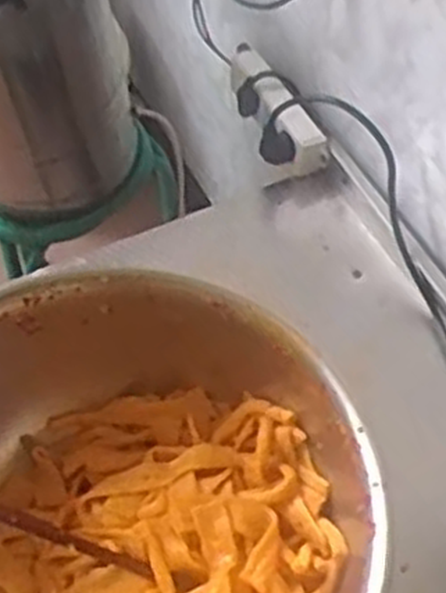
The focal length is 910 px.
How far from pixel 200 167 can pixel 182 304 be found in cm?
77.3

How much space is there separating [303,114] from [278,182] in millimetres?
92

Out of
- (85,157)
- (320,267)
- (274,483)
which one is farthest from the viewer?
(85,157)

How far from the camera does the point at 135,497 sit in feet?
2.423

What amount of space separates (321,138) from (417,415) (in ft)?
1.012

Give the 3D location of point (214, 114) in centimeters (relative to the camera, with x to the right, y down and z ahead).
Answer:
(-1.3, -28.1, 139.6)

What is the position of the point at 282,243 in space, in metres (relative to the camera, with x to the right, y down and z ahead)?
(0.064, -0.057, 0.975)

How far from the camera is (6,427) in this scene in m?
0.782

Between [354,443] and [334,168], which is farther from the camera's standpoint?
[334,168]

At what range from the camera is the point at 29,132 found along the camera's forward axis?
1.120 m

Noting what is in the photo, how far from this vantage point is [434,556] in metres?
0.763

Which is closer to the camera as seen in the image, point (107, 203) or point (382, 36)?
point (382, 36)

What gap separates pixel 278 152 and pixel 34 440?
402 millimetres

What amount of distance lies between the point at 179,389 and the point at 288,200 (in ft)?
0.952

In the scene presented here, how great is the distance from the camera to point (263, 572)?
2.259ft

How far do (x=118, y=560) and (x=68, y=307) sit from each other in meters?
0.200

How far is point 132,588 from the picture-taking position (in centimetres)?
69.4

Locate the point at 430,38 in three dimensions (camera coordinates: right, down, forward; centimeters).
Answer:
(17.2, -21.4, 75.0)

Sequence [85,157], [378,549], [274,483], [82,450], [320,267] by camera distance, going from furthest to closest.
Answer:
[85,157], [320,267], [82,450], [274,483], [378,549]

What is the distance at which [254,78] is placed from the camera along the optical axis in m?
1.003

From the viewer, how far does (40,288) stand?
730mm

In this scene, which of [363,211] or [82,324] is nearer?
[82,324]

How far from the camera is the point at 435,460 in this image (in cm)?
81.8
